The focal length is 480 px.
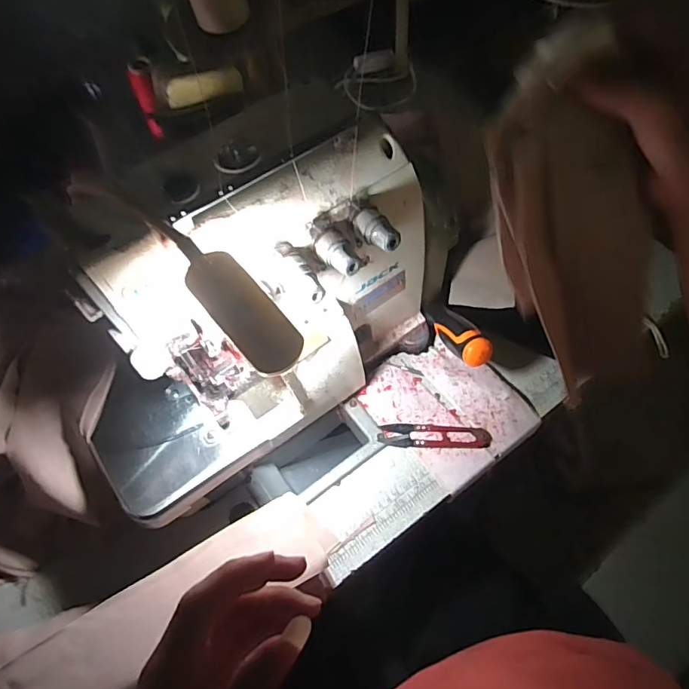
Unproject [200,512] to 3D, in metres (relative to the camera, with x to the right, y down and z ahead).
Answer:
(-0.133, 0.156, 0.440)

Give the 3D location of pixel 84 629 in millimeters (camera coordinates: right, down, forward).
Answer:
(-192, 211, 347)

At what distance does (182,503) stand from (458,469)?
24.5cm

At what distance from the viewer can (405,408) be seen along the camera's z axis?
472 mm

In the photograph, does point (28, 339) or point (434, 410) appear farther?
point (434, 410)

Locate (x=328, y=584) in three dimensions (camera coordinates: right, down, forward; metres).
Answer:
(-0.014, 0.207, 0.398)

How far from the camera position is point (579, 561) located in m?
1.036

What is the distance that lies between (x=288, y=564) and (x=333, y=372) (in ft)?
0.665

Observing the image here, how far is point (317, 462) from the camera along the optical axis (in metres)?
0.536

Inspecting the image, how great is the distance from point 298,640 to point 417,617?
349mm

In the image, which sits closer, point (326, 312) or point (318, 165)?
point (318, 165)

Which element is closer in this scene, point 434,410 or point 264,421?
point 264,421

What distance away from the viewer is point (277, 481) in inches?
18.29

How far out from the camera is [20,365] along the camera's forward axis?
1.277 feet

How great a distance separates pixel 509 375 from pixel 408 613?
28.3 centimetres

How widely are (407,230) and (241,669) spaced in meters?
0.322

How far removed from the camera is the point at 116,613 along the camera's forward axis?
0.352m

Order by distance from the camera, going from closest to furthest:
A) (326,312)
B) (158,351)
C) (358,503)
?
(158,351) → (326,312) → (358,503)

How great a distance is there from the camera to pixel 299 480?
51.4cm

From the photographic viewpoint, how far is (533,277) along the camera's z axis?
29.5cm

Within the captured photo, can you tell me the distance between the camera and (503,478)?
1.129 metres

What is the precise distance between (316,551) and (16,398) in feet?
0.846

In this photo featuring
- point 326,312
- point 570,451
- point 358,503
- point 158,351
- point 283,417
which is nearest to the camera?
point 158,351
